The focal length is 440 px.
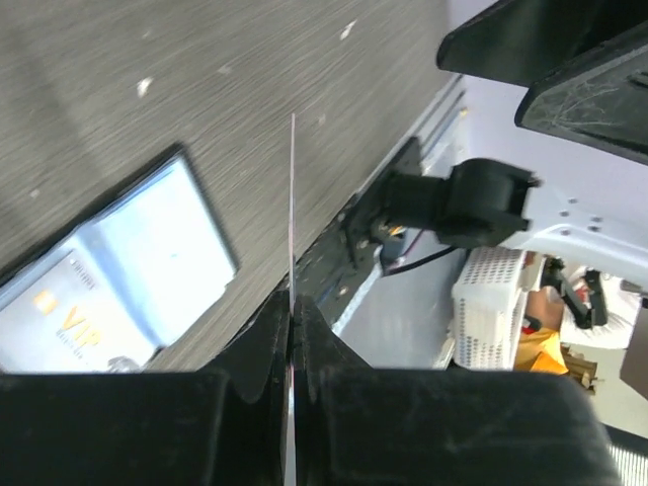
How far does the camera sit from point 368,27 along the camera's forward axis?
43.5cm

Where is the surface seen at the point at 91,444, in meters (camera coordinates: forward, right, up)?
(0.029, -0.016, -0.014)

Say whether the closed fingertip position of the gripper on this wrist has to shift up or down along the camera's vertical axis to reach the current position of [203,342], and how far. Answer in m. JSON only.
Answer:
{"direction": "down", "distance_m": 0.054}

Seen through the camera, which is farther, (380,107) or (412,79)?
(412,79)

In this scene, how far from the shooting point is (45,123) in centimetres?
19.5

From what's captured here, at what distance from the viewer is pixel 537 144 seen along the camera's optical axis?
2.332ft

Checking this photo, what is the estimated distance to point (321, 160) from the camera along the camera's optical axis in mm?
403

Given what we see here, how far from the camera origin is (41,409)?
31mm

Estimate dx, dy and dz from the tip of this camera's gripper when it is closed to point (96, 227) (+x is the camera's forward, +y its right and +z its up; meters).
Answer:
(0.071, -0.106, 0.027)

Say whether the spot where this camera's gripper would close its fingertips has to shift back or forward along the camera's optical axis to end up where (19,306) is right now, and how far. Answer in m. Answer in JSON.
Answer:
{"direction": "forward", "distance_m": 0.044}

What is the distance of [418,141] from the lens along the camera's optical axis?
0.579 meters

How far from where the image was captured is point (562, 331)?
1.587m

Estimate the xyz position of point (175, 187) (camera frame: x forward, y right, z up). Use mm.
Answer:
(256, -89, 33)

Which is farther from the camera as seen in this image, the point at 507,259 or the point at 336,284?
the point at 507,259

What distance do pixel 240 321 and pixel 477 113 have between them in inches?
22.76

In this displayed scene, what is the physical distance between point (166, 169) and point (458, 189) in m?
0.309

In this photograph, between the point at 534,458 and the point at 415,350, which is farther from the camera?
the point at 415,350

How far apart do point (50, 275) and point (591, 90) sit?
236mm

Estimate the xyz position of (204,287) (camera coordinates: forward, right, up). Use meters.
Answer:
(0.289, -0.081, -0.030)

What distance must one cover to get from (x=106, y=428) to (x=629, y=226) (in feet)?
1.688

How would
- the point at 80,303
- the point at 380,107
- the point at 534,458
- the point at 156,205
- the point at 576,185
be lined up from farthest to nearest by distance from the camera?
the point at 576,185 > the point at 380,107 > the point at 156,205 > the point at 80,303 > the point at 534,458

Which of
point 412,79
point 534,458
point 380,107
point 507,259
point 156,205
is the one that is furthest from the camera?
point 507,259

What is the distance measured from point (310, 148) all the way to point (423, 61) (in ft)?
0.908

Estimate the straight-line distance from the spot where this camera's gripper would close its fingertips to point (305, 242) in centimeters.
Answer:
25.8

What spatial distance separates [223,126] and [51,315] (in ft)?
0.519

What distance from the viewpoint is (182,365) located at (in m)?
0.300

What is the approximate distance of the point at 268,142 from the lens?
13.21 inches
